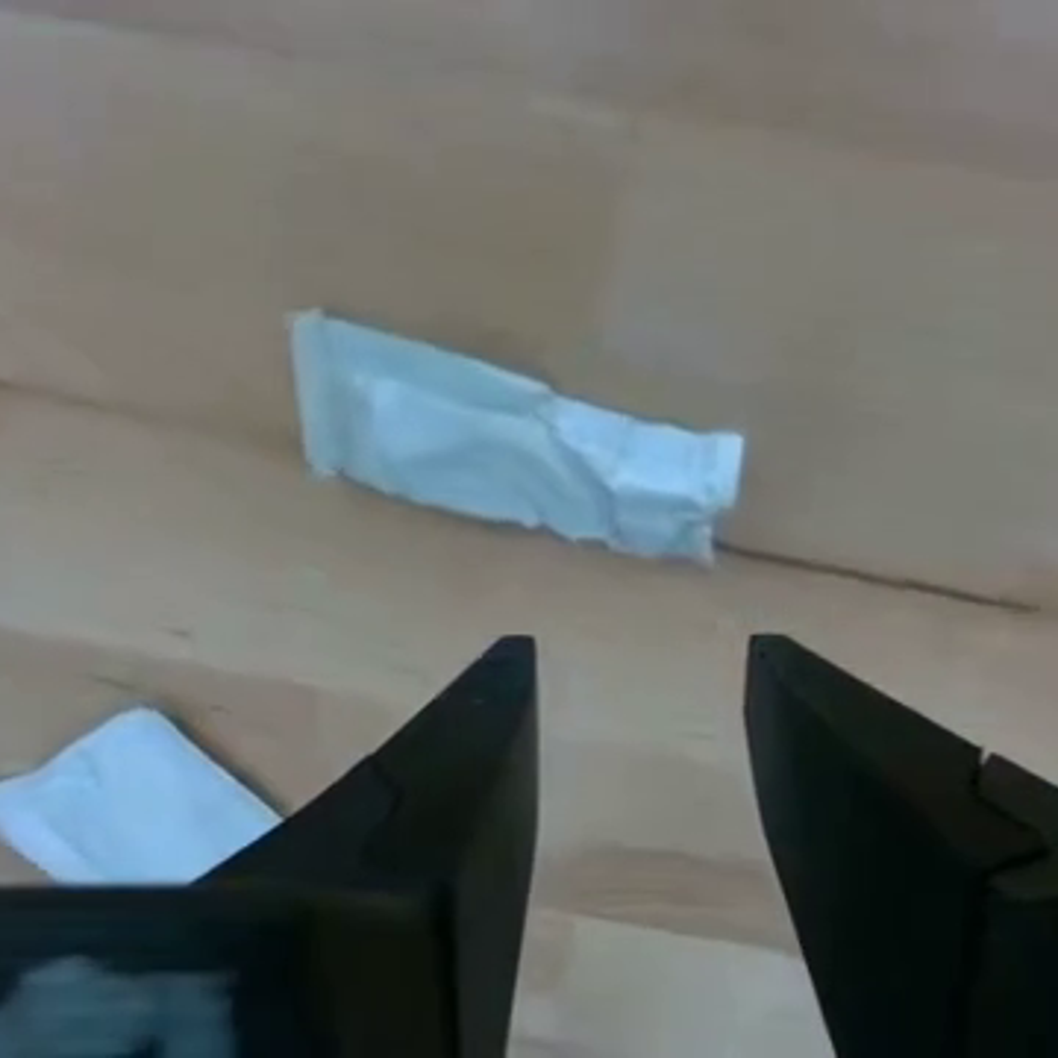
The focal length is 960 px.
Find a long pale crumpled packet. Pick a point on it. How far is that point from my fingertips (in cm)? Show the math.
Where the fingertips would meet: at (662, 689), depth ~ 10.9 cm
Long pale crumpled packet: at (515, 456), depth ~ 11.8 cm
Ahead = object depth - fingertip depth = 11.8 - 10.9 = 0.9 cm
Right of the fingertips ~ -1.7 cm
Down from the fingertips ~ -2.7 cm
Distance = sqrt(ahead**2 + right**2 + down**2) = sqrt(0.9**2 + (-1.7)**2 + (-2.7)**2) = 3.3 cm
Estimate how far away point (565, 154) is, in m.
0.100
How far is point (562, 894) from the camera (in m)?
0.173
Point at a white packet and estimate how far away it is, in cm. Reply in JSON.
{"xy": [119, 794], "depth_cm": 17.2}
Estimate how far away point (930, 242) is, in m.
0.100
